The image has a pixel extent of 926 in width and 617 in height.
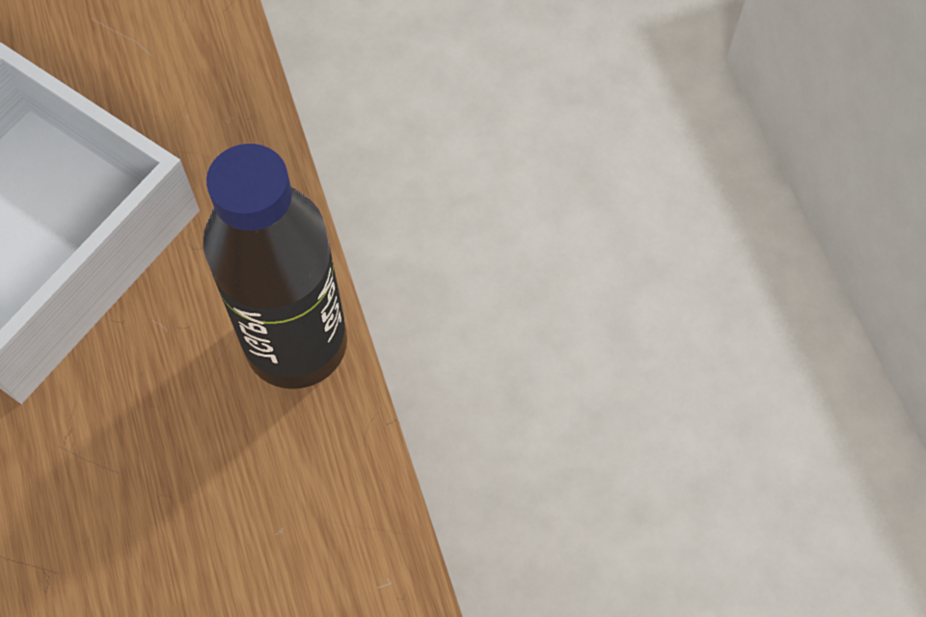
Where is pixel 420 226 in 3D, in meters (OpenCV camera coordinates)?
(-0.056, -0.109, 1.615)

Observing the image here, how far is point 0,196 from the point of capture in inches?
24.35

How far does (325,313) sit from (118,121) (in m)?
0.150

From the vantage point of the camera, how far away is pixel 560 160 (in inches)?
65.29

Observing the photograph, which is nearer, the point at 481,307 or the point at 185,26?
the point at 185,26

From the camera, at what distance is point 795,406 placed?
1510mm

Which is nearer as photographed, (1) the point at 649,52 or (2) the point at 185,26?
(2) the point at 185,26

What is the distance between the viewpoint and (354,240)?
5.266 ft

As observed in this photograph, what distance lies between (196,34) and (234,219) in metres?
0.251

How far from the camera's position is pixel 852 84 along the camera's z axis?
4.587ft

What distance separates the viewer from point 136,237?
1.904ft

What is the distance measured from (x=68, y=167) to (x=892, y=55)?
0.958m

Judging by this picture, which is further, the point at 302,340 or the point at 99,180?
the point at 99,180

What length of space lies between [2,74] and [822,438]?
44.91 inches

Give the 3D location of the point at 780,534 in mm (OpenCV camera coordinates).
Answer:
(373, 266, 1442)

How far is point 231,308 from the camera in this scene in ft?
1.675

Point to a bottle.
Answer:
(273,268)

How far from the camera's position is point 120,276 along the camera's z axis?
587mm
